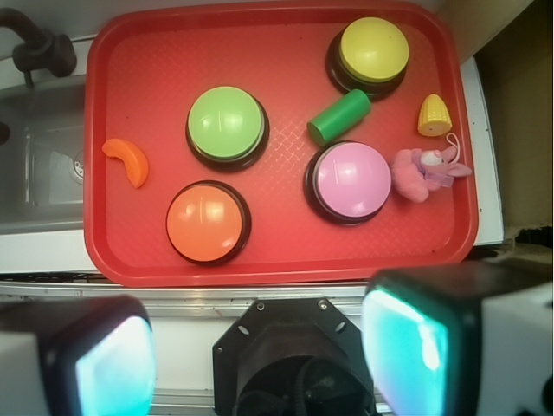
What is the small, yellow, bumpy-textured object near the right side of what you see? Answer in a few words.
A toy piece of corn

The red tray seen at (112, 251) is how far from the camera? Use cm.
29.8

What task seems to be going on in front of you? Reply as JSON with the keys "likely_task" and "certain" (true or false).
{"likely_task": "pressing buttons or picking up small items on a tray", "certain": false}

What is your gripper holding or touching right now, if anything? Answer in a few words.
Nothing; it's empty

What is the Euclidean distance between the pink toy seen at (420, 171) and the spot at pixel (158, 295)? Use cm.
29.2

